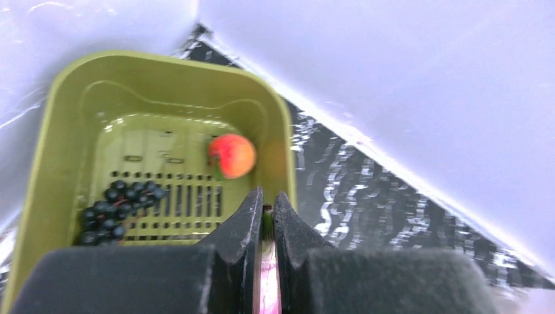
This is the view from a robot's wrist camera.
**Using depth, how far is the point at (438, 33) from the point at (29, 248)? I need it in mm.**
523 millimeters

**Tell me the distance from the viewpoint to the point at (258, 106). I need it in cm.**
42.1 centimeters

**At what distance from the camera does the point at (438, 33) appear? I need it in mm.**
367 millimeters

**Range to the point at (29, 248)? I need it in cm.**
26.6 centimeters

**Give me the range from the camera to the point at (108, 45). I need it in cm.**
35.9 centimeters

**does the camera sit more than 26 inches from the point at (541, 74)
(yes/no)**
no

